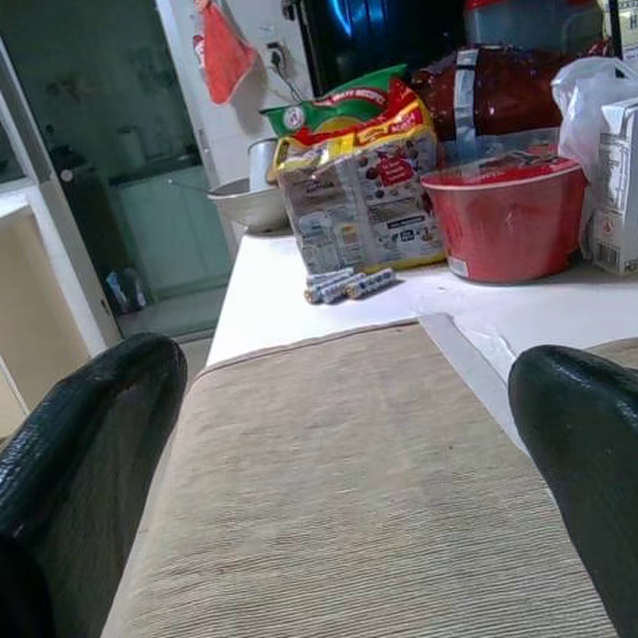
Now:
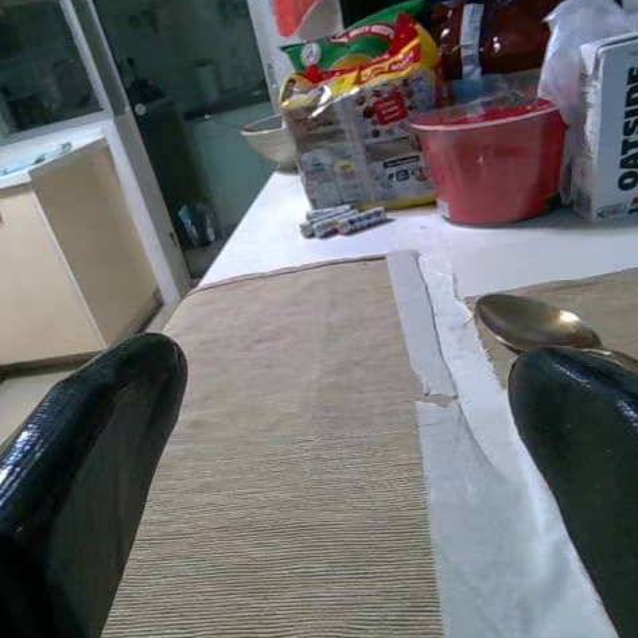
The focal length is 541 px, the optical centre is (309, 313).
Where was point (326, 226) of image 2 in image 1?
[335, 291]
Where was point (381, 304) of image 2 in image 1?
[440, 375]
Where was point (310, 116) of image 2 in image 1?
[309, 178]
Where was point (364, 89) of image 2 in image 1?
[366, 150]
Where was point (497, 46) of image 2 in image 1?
[491, 109]
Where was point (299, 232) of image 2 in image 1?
[304, 298]
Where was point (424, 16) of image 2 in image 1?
[408, 82]
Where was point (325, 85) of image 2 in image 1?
[321, 147]
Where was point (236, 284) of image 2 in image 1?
[255, 361]
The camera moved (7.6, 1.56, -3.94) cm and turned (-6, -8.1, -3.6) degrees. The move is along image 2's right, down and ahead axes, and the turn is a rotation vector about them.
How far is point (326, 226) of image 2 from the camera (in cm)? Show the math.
In image 1: (335, 291)
Lens distortion: small
With the camera's turn undone = (335, 291) rotated by (6, 8.1, 3.6) degrees = (417, 237)
Disparity in x = 417 - 326 = 91 px
Pixels from centre = 417 - 309 = 108 px
Depth = (focal length × move right - pixels from centre × move ahead) / disparity = (541 × 7.6 - 108 × (-3.94)) / 91 = (4111.6 - (-425.52)) / 91 = 4537.12 / 91 = 49.9 cm
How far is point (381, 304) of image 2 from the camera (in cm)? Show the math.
In image 1: (440, 375)
Lens distortion: small
With the camera's turn undone = (440, 375) rotated by (6, 8.1, 3.6) degrees = (520, 330)
Disparity in x = 520 - 381 = 139 px
Pixels from centre = 520 - 309 = 211 px
Depth = (focal length × move right - pixels from centre × move ahead) / disparity = (541 × 7.6 - 211 × (-3.94)) / 139 = (4111.6 - (-831.34)) / 139 = 4942.94 / 139 = 35.6 cm
